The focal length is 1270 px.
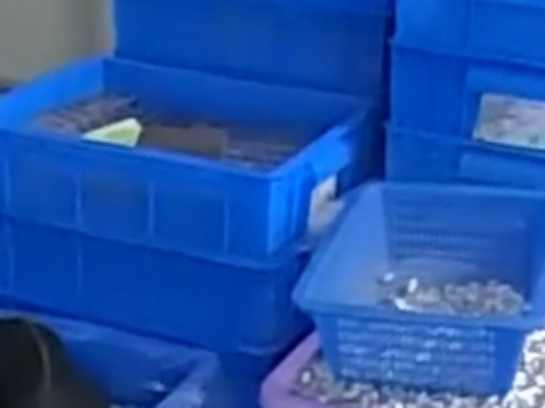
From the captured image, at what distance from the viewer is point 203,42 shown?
166.7 cm

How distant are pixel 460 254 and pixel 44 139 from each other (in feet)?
1.60

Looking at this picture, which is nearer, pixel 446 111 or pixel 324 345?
pixel 324 345

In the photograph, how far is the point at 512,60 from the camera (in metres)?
1.37

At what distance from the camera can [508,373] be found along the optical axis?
1148 mm

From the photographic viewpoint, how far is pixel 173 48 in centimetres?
169.7

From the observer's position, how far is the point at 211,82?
1661 mm

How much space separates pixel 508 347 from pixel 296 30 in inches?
22.61

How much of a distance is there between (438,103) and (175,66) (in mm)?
406

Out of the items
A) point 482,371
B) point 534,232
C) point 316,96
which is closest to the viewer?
point 482,371

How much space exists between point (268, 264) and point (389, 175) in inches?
8.19

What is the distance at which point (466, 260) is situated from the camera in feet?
4.55

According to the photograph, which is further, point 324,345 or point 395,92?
point 395,92

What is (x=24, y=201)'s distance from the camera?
1.47 m

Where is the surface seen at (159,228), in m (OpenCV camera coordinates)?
(-0.124, 0.027, 1.424)

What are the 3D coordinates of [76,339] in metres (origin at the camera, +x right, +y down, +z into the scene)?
(-0.218, 0.151, 1.449)

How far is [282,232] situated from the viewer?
53.58 inches

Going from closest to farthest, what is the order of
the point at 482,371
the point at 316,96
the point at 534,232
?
the point at 482,371 → the point at 534,232 → the point at 316,96

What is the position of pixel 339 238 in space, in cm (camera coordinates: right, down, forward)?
(7.5, 3.8, 141.3)

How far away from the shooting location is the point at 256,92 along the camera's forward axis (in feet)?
5.30

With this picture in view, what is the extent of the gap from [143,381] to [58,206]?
219mm

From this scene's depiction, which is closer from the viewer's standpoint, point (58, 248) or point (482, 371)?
point (482, 371)
